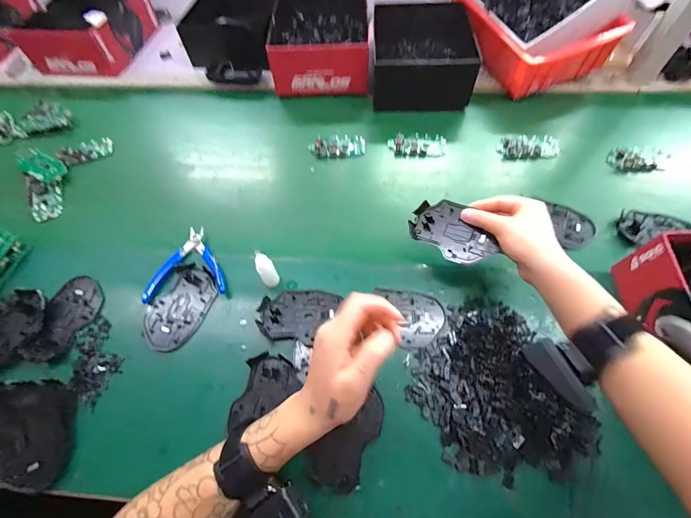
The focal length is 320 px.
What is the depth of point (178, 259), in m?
0.457
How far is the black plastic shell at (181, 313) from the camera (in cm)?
43.9
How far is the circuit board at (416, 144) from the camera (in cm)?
57.7
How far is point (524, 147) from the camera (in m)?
0.554
